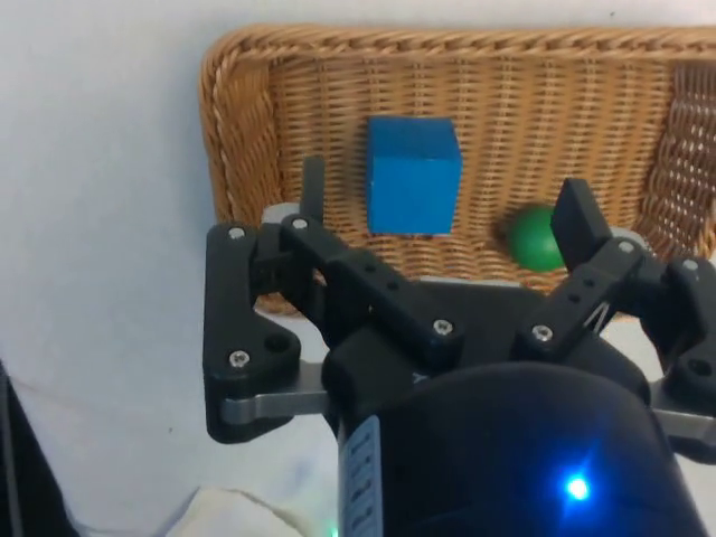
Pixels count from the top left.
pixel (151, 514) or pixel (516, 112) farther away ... pixel (151, 514)
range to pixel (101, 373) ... 56.3 cm
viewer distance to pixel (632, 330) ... 53.7 cm
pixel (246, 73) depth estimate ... 35.8 cm
